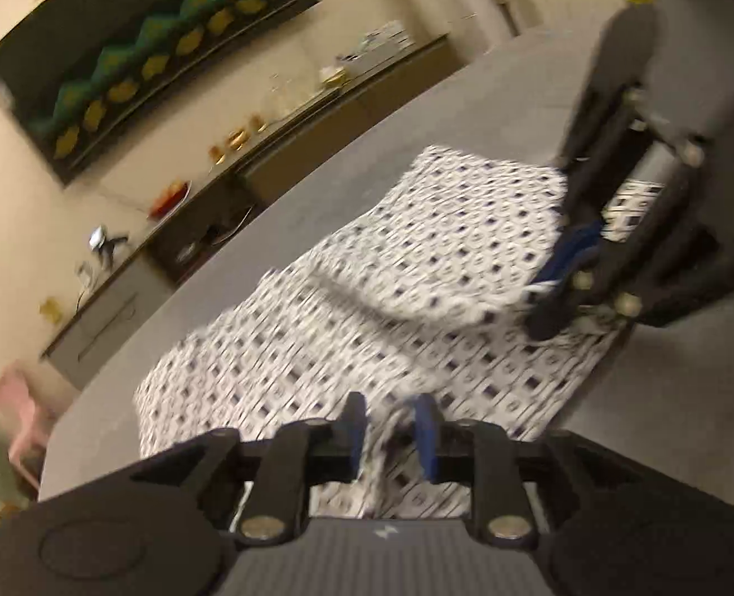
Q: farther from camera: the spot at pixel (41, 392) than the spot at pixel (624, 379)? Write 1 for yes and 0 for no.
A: 1
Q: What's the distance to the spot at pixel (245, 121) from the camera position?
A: 5.9 feet.
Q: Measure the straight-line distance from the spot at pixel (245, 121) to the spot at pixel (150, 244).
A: 2.4 feet.
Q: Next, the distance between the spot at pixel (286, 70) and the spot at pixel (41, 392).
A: 6.8 feet.
